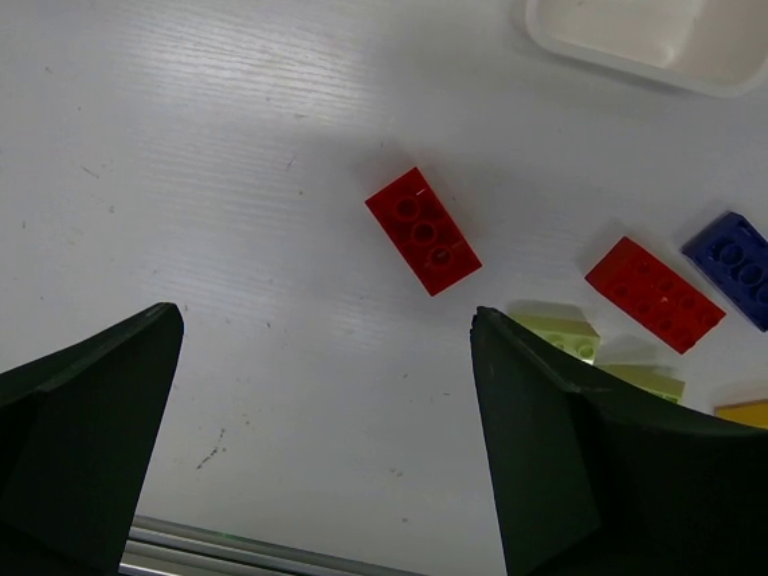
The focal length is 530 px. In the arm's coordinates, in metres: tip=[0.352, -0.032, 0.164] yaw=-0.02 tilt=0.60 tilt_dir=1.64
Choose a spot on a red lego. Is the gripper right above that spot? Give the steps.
Red lego: at (423, 231)
Spot straight below the gripper: (345, 213)
Gap right in the image ≈ 0.042 m
Gap up in the image ≈ -0.004 m
Image right, in the arm's axes = (cos(yaw), sin(yaw)) = (cos(-0.02), sin(-0.02)) = (1.000, -0.020)
Image up, in the arm's axes = (-sin(yaw), cos(yaw)) = (0.020, 1.000)
Move = gap right × image right + gap up × image up = 0.042 × (1.000, -0.020) + (-0.004) × (0.020, 1.000) = (0.042, -0.005) m
Goal = tip + move = (0.352, -0.032) + (0.042, -0.005) = (0.394, -0.037) m
Length of the move = √(0.042² + (-0.005)²) = 0.042 m
Lined up (within 0.02 m)? 0.042 ≥ 0.02, so no
